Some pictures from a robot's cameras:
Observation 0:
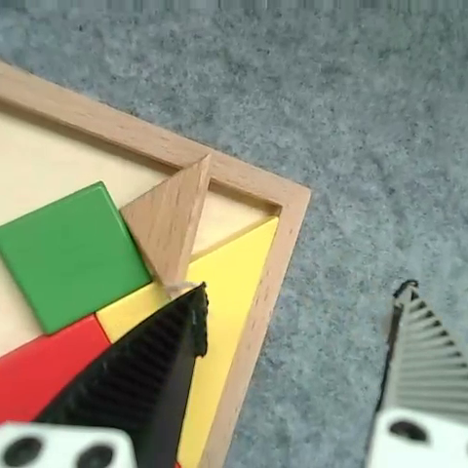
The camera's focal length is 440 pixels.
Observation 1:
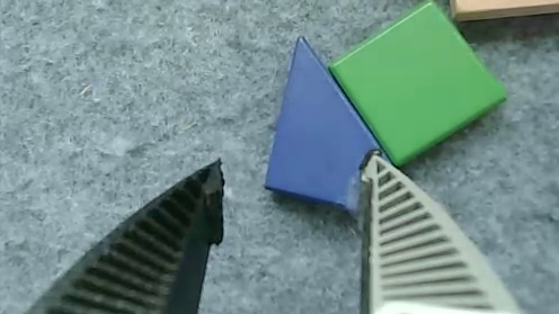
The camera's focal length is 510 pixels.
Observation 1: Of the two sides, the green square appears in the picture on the right.
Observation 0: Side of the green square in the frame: left.
